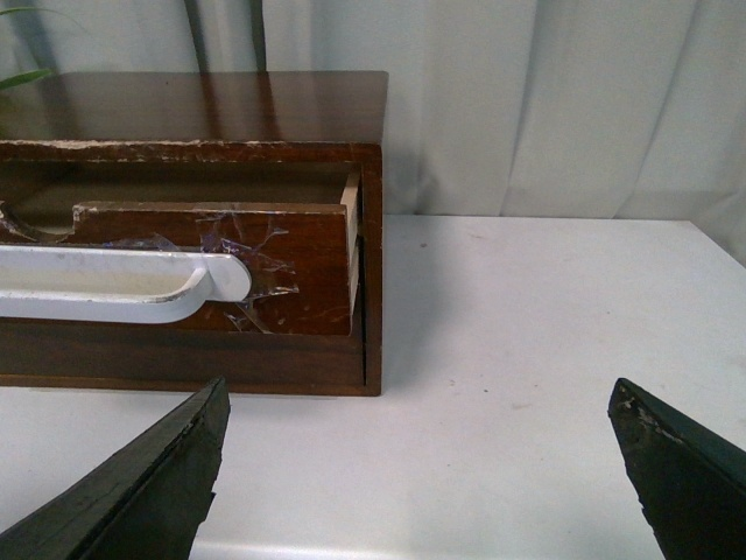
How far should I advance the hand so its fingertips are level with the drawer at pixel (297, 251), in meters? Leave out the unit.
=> 0.142
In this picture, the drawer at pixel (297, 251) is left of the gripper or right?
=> left
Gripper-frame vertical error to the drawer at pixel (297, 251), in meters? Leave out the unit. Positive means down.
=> 0.036
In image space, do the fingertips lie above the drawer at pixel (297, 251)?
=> no
